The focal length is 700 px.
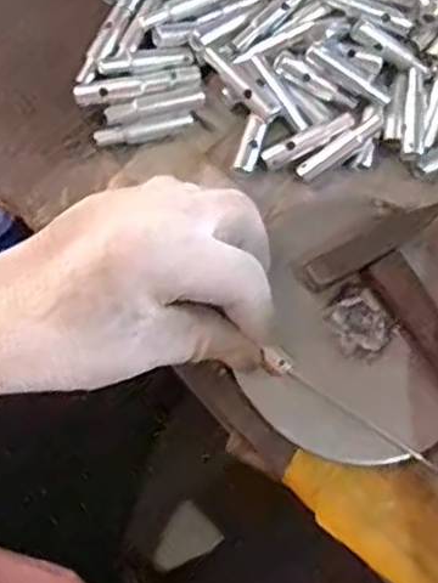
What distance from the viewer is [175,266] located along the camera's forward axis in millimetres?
278

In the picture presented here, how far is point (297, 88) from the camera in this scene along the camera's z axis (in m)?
0.365

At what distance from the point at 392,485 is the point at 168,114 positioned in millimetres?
211

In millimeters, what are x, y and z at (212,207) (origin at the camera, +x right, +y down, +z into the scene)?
(-3, -37, 301)

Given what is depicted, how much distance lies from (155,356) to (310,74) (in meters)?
0.175

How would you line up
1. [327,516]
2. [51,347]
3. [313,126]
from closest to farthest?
[51,347], [327,516], [313,126]

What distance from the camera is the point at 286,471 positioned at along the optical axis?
1.101 feet

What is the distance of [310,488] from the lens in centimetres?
33.3

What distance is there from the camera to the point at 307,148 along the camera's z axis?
36.4cm

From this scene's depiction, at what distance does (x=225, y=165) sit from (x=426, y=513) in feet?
0.631

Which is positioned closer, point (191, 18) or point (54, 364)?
point (54, 364)

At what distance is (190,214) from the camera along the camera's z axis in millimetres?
292

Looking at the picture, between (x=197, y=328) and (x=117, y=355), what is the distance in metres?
0.039

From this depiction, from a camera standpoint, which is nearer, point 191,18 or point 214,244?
point 214,244

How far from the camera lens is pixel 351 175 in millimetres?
361

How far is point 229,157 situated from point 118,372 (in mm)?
131

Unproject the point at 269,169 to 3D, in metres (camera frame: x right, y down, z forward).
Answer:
(0.027, -0.065, 0.364)

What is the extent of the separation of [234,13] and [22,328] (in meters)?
0.206

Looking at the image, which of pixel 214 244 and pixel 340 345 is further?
pixel 340 345

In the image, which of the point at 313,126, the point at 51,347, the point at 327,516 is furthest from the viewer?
the point at 313,126

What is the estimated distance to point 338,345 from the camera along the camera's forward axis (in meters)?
0.338

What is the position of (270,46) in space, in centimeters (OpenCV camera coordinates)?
(2.8, -13.1, 36.1)

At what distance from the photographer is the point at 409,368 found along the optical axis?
33.6 cm
